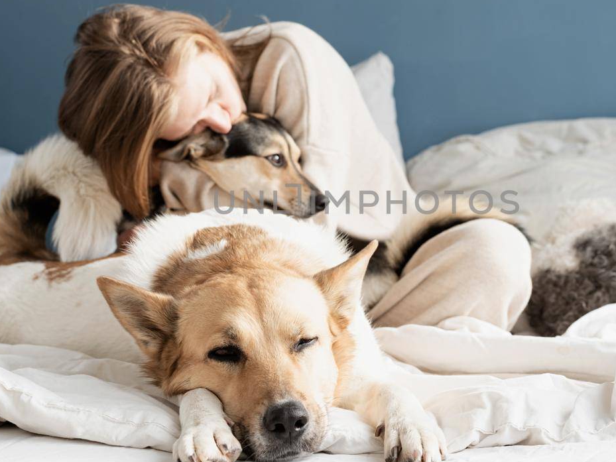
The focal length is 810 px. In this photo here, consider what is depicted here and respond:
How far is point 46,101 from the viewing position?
10.5 feet

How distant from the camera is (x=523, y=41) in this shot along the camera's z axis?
2.82 metres

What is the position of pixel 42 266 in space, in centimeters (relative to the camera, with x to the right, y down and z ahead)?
(-54, 7, 169)

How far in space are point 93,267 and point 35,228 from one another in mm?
352

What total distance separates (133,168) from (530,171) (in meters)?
1.24

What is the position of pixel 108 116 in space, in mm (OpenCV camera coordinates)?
(-448, -259, 1856)

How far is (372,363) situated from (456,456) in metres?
0.29

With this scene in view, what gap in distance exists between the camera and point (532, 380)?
1.27 meters

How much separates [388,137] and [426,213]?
0.79m

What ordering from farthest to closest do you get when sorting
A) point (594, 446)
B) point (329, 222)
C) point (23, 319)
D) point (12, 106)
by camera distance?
1. point (12, 106)
2. point (329, 222)
3. point (23, 319)
4. point (594, 446)

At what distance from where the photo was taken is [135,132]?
183 centimetres

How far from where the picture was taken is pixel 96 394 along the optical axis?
1.23m

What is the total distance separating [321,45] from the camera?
2.15 metres

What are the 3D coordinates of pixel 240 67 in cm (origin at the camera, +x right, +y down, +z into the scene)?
(-18, -43, 213)

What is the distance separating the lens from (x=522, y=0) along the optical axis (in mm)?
2807

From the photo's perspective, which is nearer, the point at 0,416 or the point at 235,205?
the point at 0,416

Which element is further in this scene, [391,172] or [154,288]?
[391,172]

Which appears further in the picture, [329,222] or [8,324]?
[329,222]

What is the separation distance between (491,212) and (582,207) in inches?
15.4

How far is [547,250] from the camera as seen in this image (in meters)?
2.09

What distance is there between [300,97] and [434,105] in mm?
1000

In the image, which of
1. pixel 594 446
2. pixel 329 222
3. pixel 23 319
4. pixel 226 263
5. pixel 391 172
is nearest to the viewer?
pixel 594 446

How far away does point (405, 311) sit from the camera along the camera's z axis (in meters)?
1.83
